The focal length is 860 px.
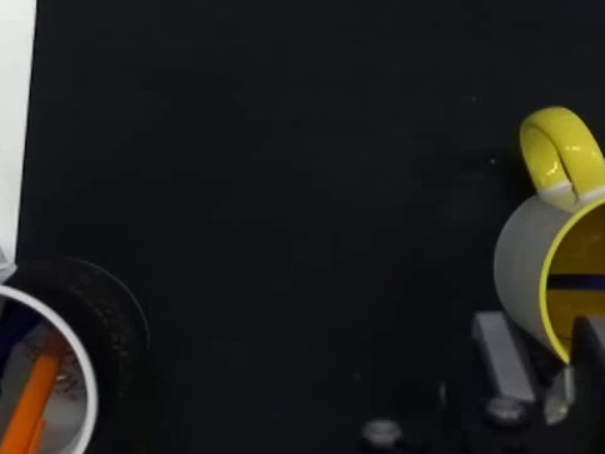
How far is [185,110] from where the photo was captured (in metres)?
0.419

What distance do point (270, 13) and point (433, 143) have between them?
0.325 feet

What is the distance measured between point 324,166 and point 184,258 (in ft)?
0.267

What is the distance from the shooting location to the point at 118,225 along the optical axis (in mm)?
423

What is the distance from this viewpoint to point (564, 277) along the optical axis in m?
0.384

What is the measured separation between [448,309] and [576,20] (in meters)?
0.154

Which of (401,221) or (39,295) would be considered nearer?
(39,295)

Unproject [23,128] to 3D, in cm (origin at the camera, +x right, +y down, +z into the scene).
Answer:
(-13.1, -4.6, 42.3)

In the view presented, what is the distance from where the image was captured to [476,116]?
41.4cm

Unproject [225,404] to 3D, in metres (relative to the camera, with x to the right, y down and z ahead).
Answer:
(-0.037, 0.089, 0.427)

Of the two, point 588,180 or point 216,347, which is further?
point 216,347

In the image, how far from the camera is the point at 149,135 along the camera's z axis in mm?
420

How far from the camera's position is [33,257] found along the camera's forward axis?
426 millimetres

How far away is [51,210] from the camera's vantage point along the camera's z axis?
424mm

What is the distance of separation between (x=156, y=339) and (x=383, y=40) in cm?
18.2

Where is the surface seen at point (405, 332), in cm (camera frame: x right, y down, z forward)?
(5.2, 5.3, 42.2)

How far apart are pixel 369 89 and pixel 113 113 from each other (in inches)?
4.83

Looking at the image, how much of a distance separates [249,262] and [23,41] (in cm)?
14.7

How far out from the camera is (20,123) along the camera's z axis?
42.3 cm

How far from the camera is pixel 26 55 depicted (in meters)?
0.421

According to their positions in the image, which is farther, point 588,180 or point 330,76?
point 330,76
